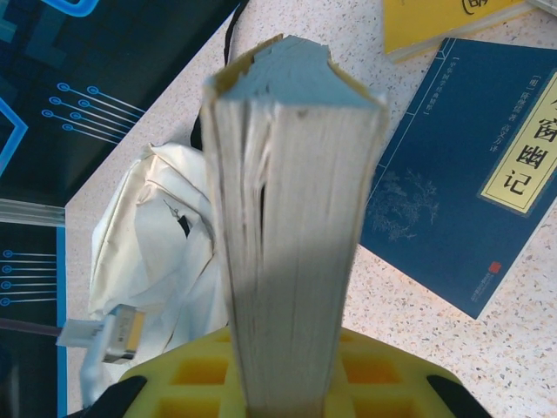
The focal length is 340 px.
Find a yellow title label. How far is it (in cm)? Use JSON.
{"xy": [526, 165], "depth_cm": 22.6}
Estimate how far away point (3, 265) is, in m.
0.751
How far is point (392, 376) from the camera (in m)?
0.066
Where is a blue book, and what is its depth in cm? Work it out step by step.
Location: (463, 187)
Endpoints: (414, 278), (538, 48)
Apparent span = sqrt((538 - 414)^2 + (278 - 48)^2) = 261 px
True span: about 18.3 cm
Distance = focal length * true span / apparent span = 340 * 18.3 / 261 = 23.8 cm
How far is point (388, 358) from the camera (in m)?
0.070
